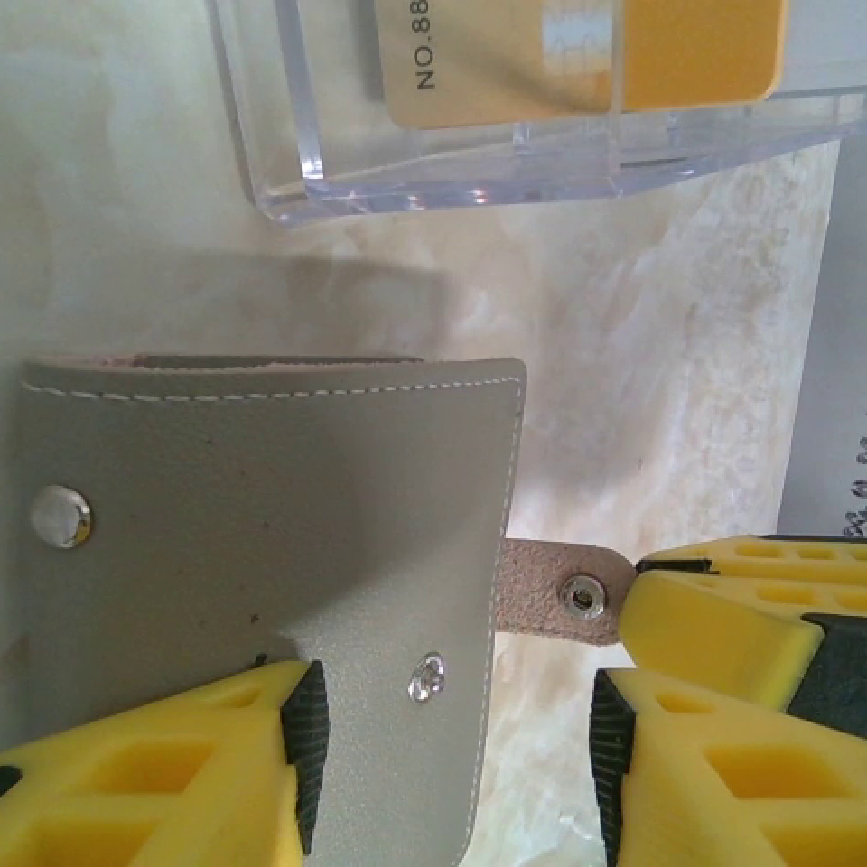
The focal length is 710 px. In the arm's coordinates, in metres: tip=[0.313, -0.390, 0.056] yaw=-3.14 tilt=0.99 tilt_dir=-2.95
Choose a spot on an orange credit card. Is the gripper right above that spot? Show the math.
Orange credit card: at (463, 62)
Going straight down, the gripper lands at: (359, 655)
Offset right in the picture ~ 0.026 m
Offset up in the picture ~ 0.082 m
Picture right, in the arm's axes = (cos(yaw), sin(yaw)) = (cos(-3.14), sin(-3.14)) = (-1.000, -0.002)
Picture up, in the arm's axes = (-sin(yaw), cos(yaw)) = (0.002, -1.000)
Move = offset right * picture right + offset up * picture up = 0.026 * (-1.000, -0.002) + 0.082 * (0.002, -1.000) = (-0.026, -0.082) m
New position = tip + move = (0.313, -0.390) + (-0.026, -0.082) = (0.287, -0.472) m
Distance to move = sqrt((-0.026)**2 + (-0.082)**2) = 0.086 m
Lined up (within 0.02 m)? 0.086 >= 0.02, so no
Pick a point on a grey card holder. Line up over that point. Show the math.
Grey card holder: at (291, 510)
Going straight down, the gripper lands at: (359, 655)
Offset right in the picture ~ -0.009 m
Offset up in the picture ~ 0.026 m
Picture right, in the arm's axes = (cos(yaw), sin(yaw)) = (cos(-3.14), sin(-3.14)) = (-1.000, -0.002)
Picture up, in the arm's axes = (-sin(yaw), cos(yaw)) = (0.002, -1.000)
Move = offset right * picture right + offset up * picture up = -0.009 * (-1.000, -0.002) + 0.026 * (0.002, -1.000) = (0.009, -0.026) m
New position = tip + move = (0.313, -0.390) + (0.009, -0.026) = (0.322, -0.416) m
Distance to move = sqrt(0.009**2 + (-0.026)**2) = 0.028 m
Lined up before the move (within 0.02 m)? 0.028 >= 0.02, so no
